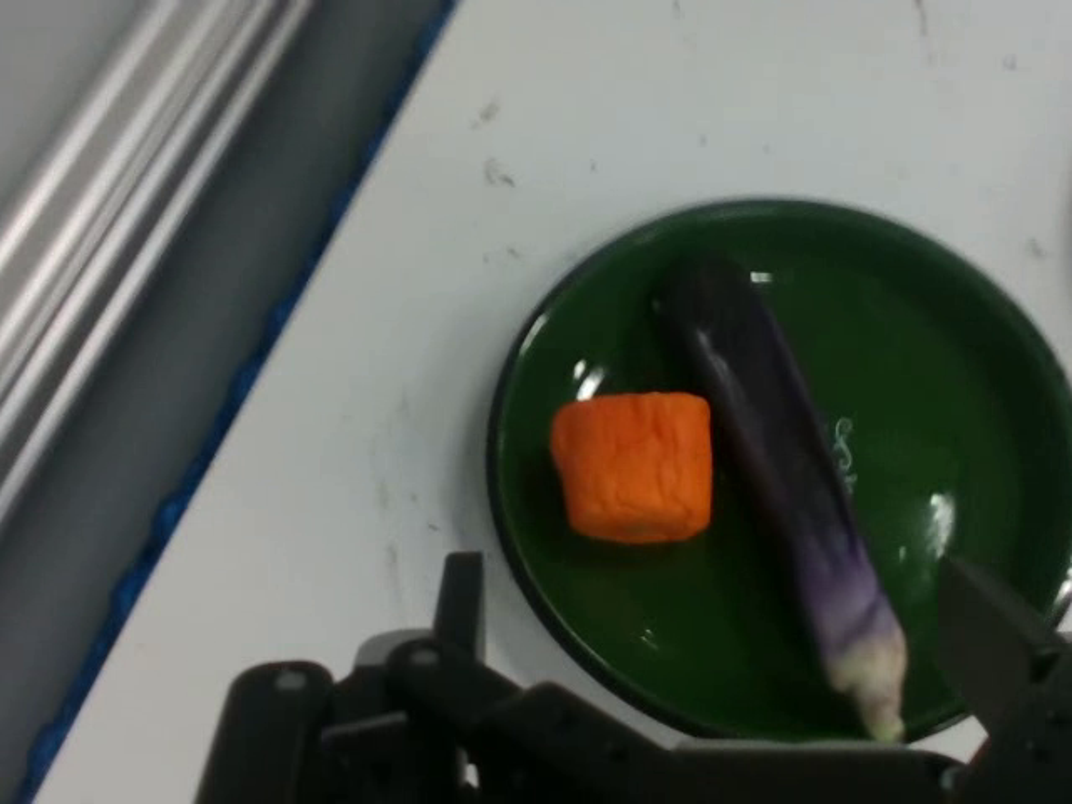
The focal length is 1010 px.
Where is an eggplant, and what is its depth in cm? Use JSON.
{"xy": [781, 469], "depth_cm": 37.7}
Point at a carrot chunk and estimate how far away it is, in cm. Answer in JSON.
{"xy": [633, 466], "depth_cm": 37.4}
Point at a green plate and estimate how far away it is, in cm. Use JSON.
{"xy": [948, 337], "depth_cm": 41.6}
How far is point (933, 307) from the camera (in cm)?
41.9
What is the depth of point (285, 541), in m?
0.414
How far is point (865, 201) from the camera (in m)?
0.458
